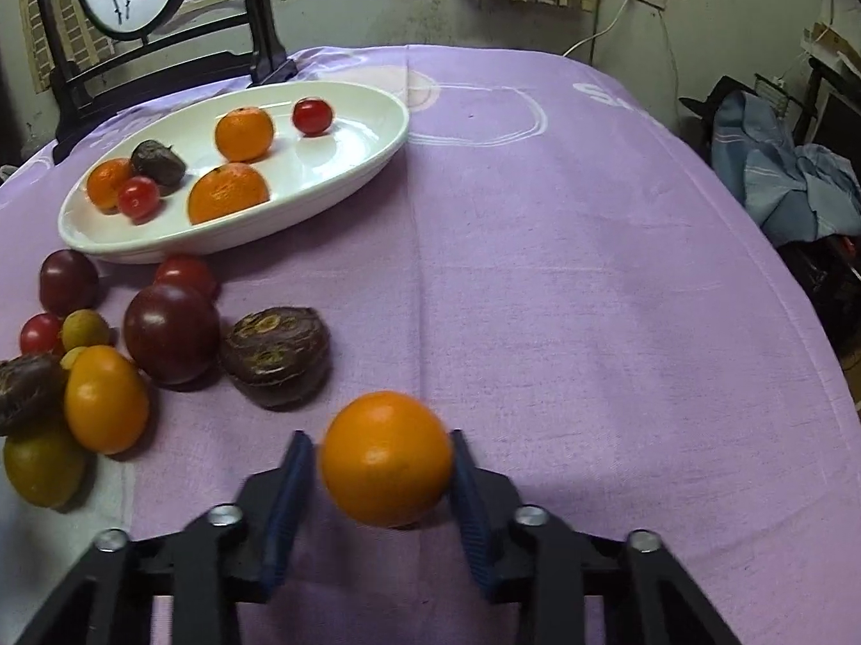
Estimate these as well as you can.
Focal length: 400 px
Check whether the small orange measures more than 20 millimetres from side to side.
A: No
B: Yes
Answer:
B
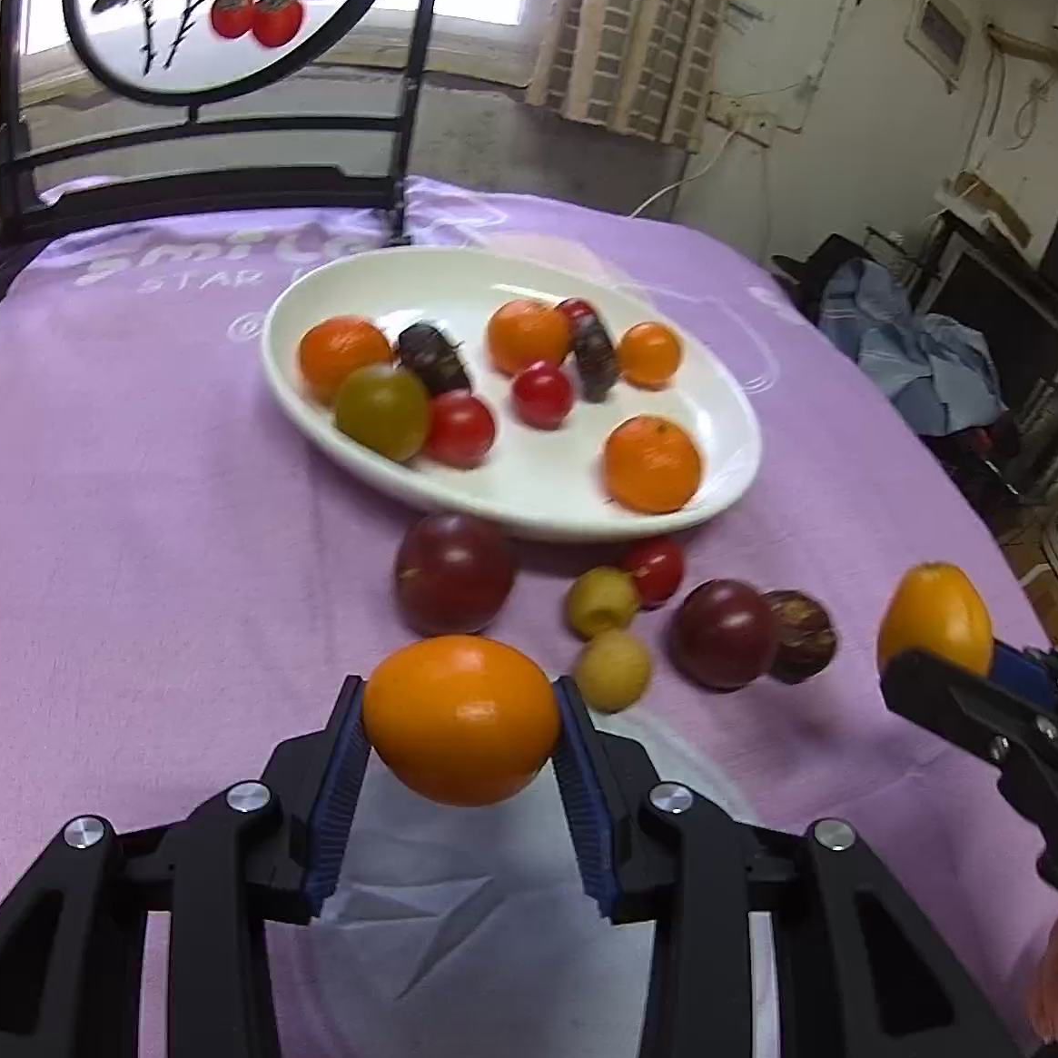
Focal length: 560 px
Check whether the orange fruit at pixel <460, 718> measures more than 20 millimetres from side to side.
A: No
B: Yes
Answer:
B
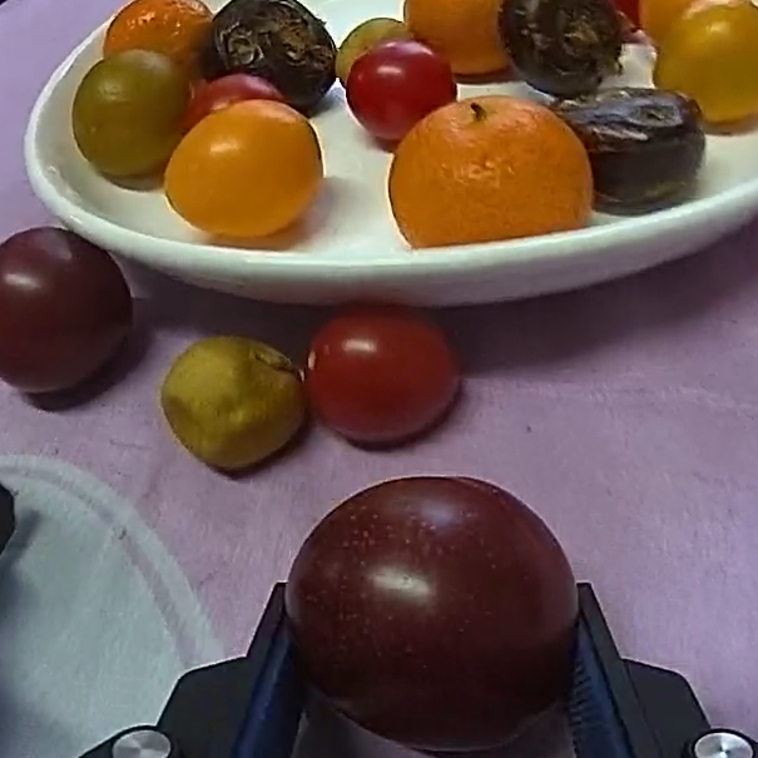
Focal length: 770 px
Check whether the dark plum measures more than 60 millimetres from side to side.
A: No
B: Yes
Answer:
A
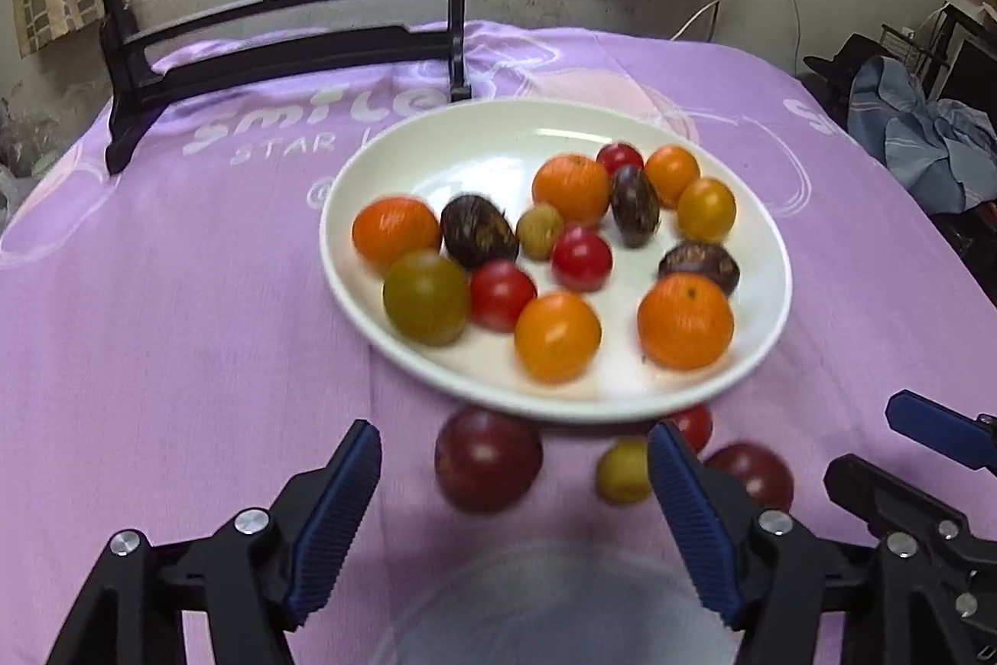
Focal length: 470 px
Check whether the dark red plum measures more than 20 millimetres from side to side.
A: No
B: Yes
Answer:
B
